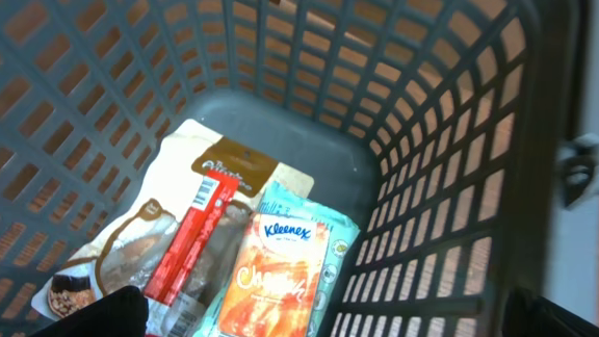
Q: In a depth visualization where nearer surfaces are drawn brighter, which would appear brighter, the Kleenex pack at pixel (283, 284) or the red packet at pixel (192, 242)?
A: the Kleenex pack
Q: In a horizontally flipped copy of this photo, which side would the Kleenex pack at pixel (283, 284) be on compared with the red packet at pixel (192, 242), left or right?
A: left
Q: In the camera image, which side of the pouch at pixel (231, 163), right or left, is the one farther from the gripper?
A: left
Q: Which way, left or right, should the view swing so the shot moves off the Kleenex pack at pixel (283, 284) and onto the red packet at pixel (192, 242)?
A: left
